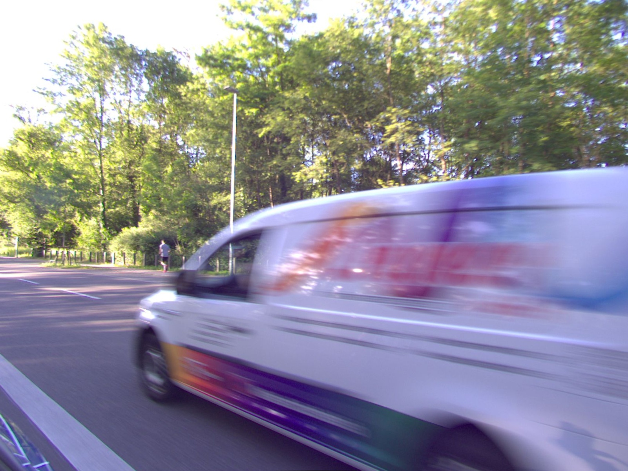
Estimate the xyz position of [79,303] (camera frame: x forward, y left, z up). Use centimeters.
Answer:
(1020, 603, -169)

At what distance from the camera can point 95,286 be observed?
14.2 metres

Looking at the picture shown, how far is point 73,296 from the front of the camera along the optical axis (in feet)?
37.4

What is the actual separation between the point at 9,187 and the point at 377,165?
34.1 metres

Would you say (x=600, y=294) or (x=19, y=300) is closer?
(x=600, y=294)

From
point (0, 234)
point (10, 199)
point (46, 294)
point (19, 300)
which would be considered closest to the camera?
point (19, 300)

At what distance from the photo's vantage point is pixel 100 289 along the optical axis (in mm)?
13160

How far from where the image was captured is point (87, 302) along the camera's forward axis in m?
10.2

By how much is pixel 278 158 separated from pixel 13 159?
3092 centimetres

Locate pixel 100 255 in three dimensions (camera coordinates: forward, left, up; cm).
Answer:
(3450, 1866, -167)

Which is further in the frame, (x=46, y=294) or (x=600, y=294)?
(x=46, y=294)

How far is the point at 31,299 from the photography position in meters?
10.9

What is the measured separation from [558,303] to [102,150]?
116 feet

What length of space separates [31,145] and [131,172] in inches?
598

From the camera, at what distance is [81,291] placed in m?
12.6

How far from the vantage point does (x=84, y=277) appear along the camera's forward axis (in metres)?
17.6

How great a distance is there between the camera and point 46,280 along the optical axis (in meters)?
16.3

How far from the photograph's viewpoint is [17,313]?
849 cm

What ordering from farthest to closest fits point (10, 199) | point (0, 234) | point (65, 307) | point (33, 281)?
point (0, 234) → point (10, 199) → point (33, 281) → point (65, 307)

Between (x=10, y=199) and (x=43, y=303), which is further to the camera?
(x=10, y=199)

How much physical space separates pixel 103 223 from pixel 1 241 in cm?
4150

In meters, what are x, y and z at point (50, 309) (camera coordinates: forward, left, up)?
(9.26, 6.16, -1.68)

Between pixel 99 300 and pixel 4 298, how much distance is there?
3083mm
